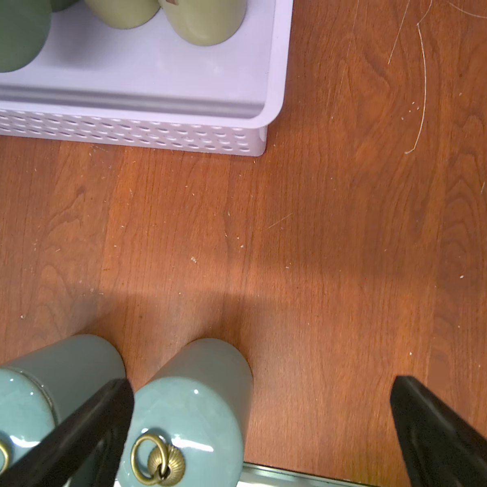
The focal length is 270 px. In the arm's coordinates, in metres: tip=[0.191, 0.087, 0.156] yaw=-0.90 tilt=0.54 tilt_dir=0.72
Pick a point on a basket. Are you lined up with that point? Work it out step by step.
Basket: at (139, 88)
Where the gripper would land: (271, 315)
Offset right in the picture ≈ -0.124 m
Offset up in the picture ≈ 0.195 m
Picture right, in the arm's axes = (cos(yaw), sin(yaw)) = (cos(-0.90), sin(-0.90)) = (0.622, -0.783)
Picture up, in the arm's axes = (-sin(yaw), cos(yaw)) = (0.783, 0.622)
Move = offset right × picture right + offset up × picture up = -0.124 × (0.622, -0.783) + 0.195 × (0.783, 0.622) = (0.076, 0.218) m
New position = tip + move = (0.191, 0.087) + (0.076, 0.218) = (0.267, 0.305) m
Distance to move = √(0.076² + 0.218²) = 0.231 m
Lined up (within 0.02 m)? 0.231 ≥ 0.02, so no
